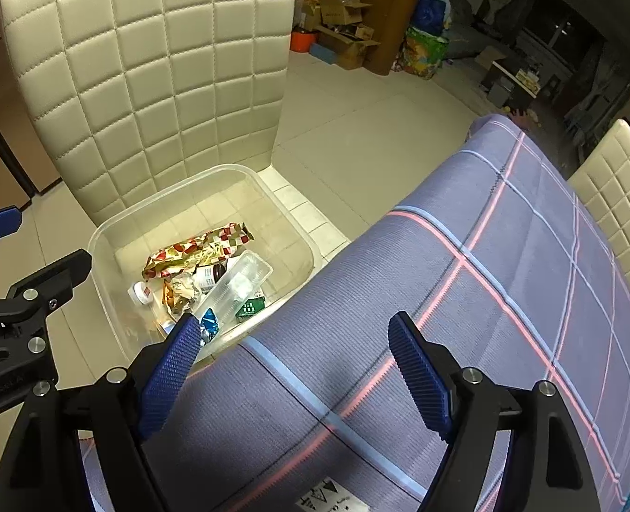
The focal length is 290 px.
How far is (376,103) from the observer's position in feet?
5.44

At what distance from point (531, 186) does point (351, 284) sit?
12.89 inches

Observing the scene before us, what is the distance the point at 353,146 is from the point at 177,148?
1.16m

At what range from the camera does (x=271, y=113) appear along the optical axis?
46.9 centimetres

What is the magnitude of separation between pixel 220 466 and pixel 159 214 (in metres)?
0.35

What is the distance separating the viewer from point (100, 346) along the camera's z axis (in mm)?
733

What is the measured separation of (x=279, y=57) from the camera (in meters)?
0.37

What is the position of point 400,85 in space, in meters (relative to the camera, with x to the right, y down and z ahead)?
(0.687, -1.306, 1.887)

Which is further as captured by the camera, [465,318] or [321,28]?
[321,28]

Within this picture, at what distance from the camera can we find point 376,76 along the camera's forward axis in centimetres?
186.8

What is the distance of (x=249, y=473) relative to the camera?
0.410ft

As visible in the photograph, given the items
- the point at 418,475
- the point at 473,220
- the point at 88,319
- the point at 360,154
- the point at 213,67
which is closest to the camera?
the point at 418,475

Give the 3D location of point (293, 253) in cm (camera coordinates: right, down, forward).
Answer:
(-3.1, -0.4, 42.2)

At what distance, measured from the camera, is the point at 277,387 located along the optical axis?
0.15 m

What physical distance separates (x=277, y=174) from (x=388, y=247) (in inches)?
18.29

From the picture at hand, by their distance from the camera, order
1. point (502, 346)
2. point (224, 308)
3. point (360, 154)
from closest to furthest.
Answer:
point (502, 346) → point (224, 308) → point (360, 154)

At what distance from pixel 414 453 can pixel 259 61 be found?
1.613 ft

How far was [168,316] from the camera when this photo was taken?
0.42m

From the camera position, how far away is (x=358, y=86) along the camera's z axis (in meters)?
1.72

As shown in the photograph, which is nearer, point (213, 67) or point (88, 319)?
point (213, 67)

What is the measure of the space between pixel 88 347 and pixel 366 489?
99.7 centimetres

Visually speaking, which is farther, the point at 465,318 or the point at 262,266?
the point at 262,266

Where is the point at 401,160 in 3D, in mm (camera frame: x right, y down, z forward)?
(465, -503, 1438)
